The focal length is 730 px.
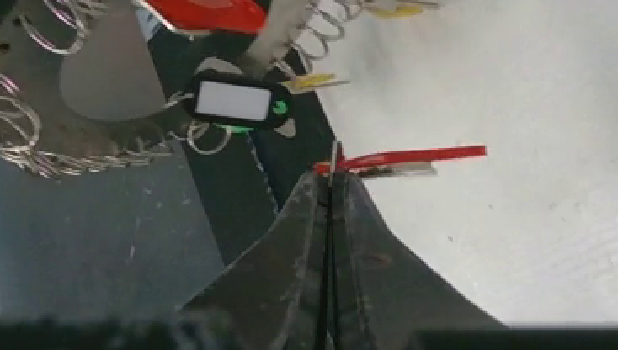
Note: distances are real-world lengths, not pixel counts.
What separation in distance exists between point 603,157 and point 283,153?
19.8 cm

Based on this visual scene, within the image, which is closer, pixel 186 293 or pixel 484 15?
pixel 484 15

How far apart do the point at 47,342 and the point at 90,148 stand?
0.241 m

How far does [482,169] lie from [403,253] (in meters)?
0.265

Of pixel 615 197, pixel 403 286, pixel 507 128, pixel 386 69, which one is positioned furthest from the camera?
pixel 386 69

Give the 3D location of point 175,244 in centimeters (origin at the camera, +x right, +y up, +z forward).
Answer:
(-9.4, -4.8, 52.9)

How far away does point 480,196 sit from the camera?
1.171 ft

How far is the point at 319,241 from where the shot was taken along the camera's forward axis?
0.351 ft

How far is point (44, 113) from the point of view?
0.796 ft

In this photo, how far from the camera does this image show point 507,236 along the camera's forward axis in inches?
13.75

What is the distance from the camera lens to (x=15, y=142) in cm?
24.8

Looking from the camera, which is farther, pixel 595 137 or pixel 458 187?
pixel 458 187

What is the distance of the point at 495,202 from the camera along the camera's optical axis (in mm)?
351

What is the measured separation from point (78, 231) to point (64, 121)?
0.389 metres

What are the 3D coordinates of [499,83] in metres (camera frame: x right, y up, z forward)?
(0.092, 0.044, 0.345)

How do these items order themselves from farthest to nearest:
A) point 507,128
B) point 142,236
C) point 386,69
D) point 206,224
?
1. point 142,236
2. point 206,224
3. point 386,69
4. point 507,128

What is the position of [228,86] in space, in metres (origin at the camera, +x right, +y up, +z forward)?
(-0.031, 0.035, 0.284)

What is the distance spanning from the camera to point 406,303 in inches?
3.25

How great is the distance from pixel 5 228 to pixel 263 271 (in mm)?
676

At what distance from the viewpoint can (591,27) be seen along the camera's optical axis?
12.25 inches

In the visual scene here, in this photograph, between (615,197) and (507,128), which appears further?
(507,128)

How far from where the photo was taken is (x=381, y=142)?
15.59 inches
